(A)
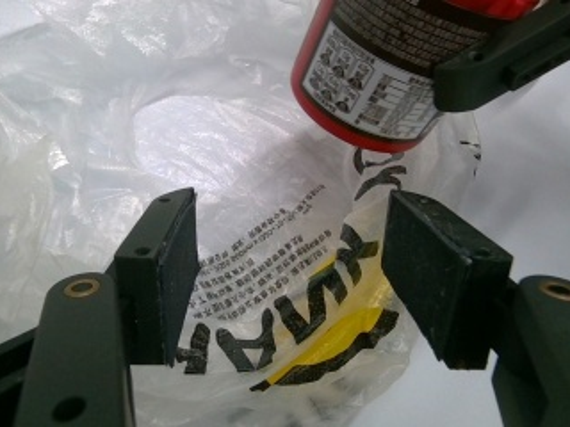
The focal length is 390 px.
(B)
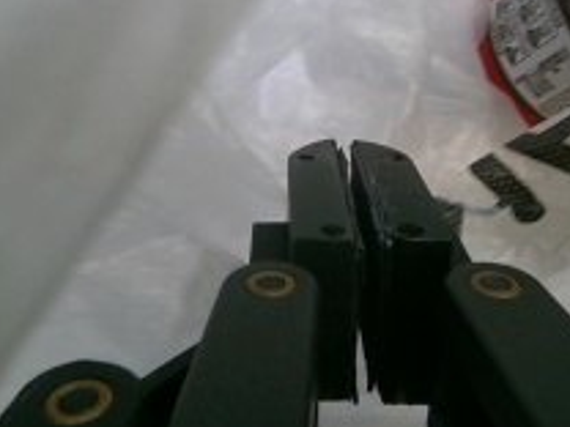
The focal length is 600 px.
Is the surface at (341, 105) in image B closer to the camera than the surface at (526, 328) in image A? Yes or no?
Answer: No
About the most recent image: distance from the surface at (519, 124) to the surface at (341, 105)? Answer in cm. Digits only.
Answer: 5
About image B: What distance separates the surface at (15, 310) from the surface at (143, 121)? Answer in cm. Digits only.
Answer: 6
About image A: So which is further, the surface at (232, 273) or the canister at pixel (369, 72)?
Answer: surface at (232, 273)
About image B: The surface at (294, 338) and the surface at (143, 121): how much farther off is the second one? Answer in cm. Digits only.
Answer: 10
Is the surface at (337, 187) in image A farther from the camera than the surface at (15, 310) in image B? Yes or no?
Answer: Yes
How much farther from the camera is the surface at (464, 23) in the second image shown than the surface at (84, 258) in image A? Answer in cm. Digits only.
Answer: 5
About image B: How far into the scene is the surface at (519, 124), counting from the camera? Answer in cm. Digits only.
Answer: 17
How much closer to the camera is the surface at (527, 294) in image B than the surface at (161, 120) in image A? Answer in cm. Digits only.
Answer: 12
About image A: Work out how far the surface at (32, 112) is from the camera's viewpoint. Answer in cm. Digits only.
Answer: 17
